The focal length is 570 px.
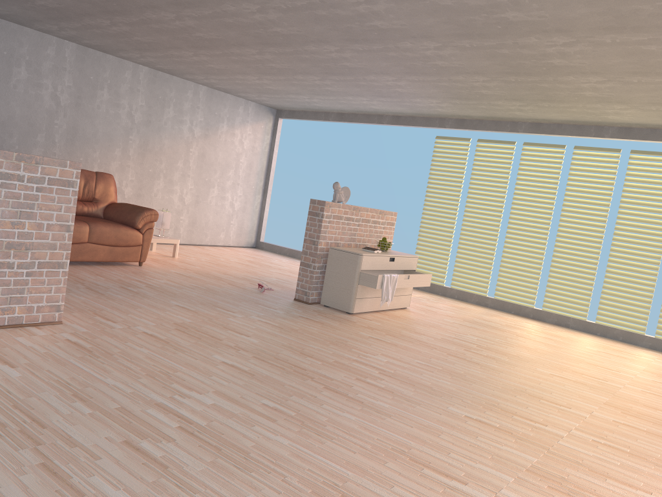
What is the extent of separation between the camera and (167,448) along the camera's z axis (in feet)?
7.54

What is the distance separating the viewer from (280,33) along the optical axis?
5.15 meters

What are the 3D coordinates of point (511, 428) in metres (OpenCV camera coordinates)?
(1.00, 1.00, 3.18)

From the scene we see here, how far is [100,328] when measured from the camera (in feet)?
12.4

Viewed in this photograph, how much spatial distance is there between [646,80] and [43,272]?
189 inches

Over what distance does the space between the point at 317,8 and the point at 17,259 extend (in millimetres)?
2712

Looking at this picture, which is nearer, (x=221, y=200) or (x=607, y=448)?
(x=607, y=448)

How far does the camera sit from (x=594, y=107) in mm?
5997

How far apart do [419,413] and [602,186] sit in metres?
4.92

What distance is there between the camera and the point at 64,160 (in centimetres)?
357

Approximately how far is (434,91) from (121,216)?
12.4ft

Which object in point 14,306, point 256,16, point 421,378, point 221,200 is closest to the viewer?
point 14,306

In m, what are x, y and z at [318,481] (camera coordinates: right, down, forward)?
(-0.05, 0.91, 2.23)

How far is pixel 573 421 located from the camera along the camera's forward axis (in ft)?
11.4

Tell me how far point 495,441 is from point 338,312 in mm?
2845

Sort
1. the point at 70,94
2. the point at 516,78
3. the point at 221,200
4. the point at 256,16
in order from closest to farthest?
the point at 256,16, the point at 516,78, the point at 70,94, the point at 221,200

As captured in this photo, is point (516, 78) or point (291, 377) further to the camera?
point (516, 78)

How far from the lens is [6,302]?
3.45 meters

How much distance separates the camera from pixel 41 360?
9.94 ft

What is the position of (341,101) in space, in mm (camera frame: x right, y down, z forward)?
(143, -2090, 8181)

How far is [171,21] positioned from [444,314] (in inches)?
165

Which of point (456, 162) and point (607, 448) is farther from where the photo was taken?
point (456, 162)

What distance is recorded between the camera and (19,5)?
223 inches
